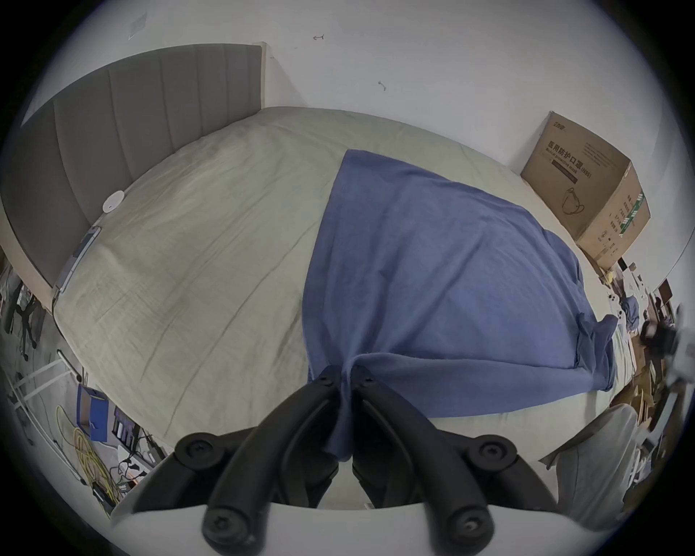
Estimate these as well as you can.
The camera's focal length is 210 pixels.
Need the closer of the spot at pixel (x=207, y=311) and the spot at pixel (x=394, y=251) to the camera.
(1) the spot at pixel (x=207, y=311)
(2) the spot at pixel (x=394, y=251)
1
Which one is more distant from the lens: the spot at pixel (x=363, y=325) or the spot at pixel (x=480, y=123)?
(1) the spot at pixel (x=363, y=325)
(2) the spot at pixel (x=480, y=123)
2
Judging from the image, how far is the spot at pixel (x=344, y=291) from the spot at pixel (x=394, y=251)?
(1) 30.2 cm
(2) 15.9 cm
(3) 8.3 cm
3
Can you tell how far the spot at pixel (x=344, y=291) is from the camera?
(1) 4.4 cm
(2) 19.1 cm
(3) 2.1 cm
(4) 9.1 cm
2
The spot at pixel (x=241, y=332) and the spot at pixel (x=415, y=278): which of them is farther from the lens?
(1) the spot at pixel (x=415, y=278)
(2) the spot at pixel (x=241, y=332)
1
